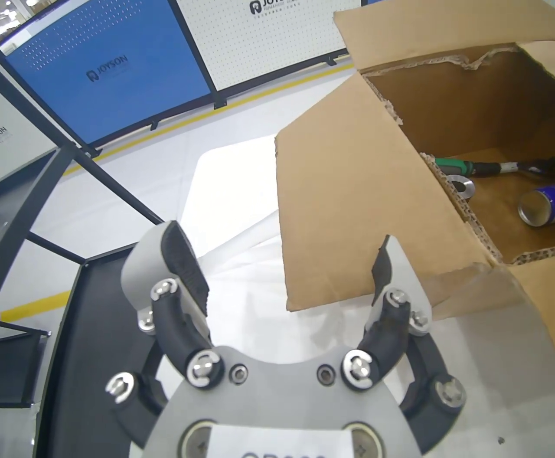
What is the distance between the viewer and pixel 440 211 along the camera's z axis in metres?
0.12

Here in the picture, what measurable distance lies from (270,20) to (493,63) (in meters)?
2.14

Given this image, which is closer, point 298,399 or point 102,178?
point 298,399

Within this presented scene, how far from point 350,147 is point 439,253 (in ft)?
0.37

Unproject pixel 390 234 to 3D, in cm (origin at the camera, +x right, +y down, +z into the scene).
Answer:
(6.6, 0.3, 12.7)

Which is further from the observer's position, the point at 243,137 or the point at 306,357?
the point at 243,137

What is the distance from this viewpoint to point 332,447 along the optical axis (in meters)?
0.04

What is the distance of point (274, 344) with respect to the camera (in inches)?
9.47

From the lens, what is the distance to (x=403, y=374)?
19.7cm

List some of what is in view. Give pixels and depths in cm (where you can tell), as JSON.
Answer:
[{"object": "green-handled driver", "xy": [455, 165], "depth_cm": 28.0}, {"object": "blue can", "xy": [537, 207]}, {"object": "silver ring", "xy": [461, 186]}]

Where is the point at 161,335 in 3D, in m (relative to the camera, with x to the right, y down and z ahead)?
(-0.043, 0.037, 0.070)

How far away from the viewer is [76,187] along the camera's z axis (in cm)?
183.9

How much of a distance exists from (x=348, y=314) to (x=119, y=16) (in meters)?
2.52

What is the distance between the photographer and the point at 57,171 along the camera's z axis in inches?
12.96

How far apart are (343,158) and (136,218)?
1.60 m

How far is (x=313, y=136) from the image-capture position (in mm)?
219

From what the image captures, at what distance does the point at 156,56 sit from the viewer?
168.7cm

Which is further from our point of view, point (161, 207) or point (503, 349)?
point (161, 207)
